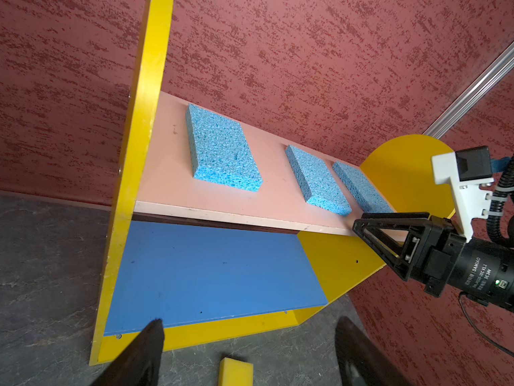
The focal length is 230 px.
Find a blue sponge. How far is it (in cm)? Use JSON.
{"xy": [320, 188], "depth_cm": 32.3}
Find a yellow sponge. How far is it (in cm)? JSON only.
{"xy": [236, 371], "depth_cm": 48.2}
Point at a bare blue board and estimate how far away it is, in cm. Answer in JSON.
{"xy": [196, 274], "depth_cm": 45.7}
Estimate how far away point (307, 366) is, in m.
0.60
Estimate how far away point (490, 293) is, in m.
0.23
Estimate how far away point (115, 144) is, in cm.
52.8
